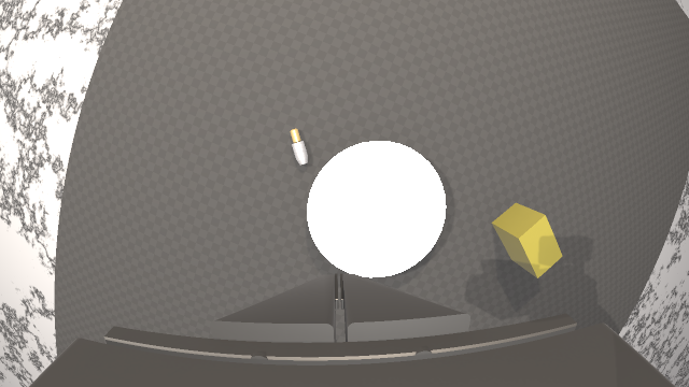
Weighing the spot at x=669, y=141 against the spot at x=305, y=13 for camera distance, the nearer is the spot at x=305, y=13.
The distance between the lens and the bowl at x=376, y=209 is 35.3 cm.
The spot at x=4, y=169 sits 90.8 cm from the camera.
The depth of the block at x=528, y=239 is 31.2 cm.
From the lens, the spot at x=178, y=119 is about 32.3 cm away.
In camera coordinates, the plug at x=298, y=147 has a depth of 32.7 cm.
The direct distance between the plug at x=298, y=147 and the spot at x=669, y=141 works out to 60.6 cm.
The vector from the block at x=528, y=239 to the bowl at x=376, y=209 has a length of 16.7 cm.
